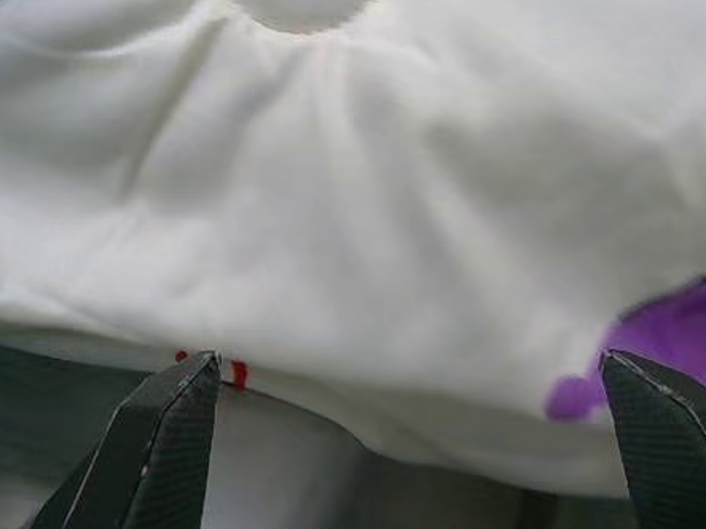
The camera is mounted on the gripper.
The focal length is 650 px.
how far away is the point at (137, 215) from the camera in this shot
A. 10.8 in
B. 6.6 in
B

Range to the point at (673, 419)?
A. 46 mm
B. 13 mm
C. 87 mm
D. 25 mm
C

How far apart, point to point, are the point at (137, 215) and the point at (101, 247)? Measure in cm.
1.2 cm.

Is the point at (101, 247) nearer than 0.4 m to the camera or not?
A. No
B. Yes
B

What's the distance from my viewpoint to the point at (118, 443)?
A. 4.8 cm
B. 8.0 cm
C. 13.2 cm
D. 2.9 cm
B

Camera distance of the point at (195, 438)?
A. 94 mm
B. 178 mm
A

